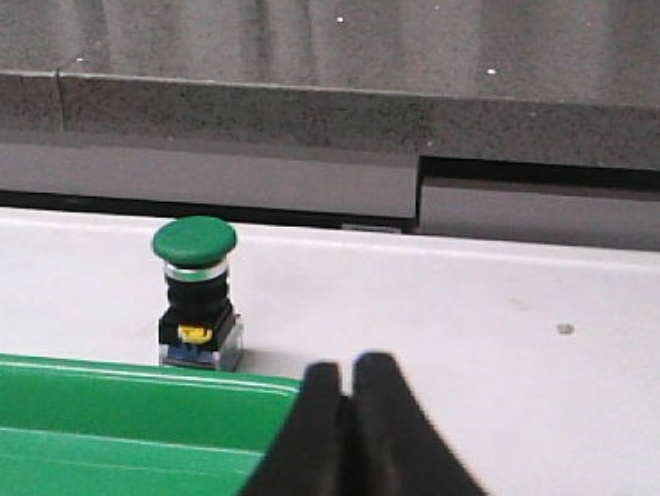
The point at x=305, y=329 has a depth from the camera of 18.5 in.
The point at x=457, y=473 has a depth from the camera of 3.3 in.
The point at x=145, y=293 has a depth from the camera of 19.8 in.
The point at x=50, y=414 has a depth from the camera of 15.6 in.
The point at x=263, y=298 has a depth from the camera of 19.5 in.
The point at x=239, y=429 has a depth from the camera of 15.2 in.
